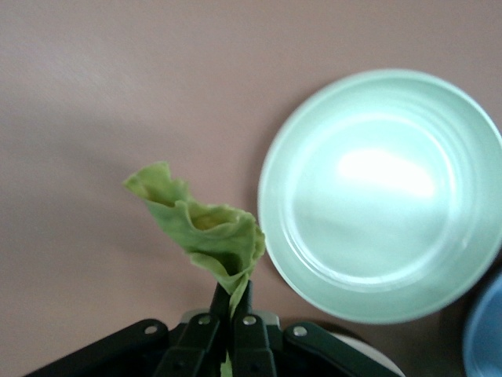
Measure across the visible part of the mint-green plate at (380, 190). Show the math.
Real size ~ 19.8 cm
Opposite edges: (380, 71), (380, 322)
Size in the image = 322 - 71 = 251 px
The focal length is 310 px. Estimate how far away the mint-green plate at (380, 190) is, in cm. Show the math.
Distance = focal length * real size / size in the image = 310 * 19.8 / 251 = 24.5 cm
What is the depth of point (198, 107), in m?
0.248
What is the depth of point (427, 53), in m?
0.245
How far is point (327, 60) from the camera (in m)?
0.244
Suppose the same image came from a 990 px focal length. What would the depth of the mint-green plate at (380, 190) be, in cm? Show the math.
Distance = focal length * real size / size in the image = 990 * 19.8 / 251 = 78.1 cm
